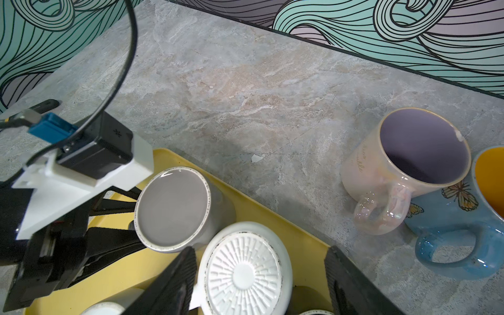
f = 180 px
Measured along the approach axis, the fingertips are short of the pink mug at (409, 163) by 15.2 cm.
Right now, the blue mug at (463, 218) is 21.9 cm from the gripper tips.
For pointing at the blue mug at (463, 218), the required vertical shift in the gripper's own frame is down.
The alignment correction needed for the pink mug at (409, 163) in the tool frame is 21.2 cm right and 3.4 cm down.
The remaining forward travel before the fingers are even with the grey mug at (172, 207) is 7.1 cm.
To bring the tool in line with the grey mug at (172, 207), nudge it left.
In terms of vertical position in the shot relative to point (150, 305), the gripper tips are further up.
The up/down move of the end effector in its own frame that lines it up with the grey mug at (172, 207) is 3.3 cm down.
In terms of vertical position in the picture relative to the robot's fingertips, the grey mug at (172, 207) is further up.
